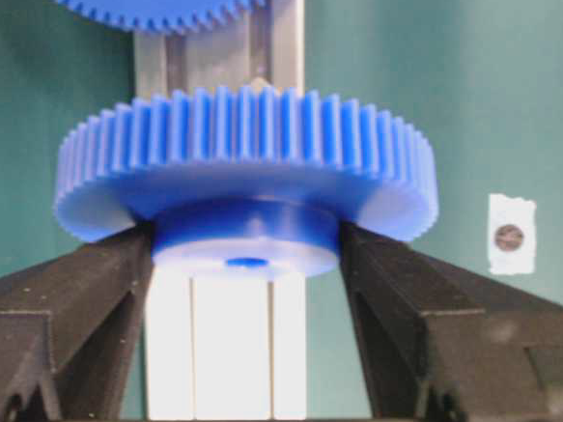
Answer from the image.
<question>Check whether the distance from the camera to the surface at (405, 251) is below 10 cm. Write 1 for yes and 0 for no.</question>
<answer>0</answer>
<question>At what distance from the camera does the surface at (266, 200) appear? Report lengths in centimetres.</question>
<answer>13.4 cm.</answer>
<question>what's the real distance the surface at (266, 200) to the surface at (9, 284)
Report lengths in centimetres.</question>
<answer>5.4 cm.</answer>
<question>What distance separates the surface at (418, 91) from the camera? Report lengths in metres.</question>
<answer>0.213 m.</answer>
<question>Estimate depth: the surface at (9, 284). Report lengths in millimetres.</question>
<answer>107 mm.</answer>
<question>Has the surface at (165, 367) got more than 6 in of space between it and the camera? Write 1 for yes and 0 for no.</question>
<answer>1</answer>
